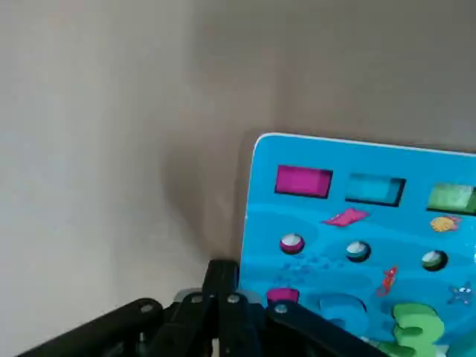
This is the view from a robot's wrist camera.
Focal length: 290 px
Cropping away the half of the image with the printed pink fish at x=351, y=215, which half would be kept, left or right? left
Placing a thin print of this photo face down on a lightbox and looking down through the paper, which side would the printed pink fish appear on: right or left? left
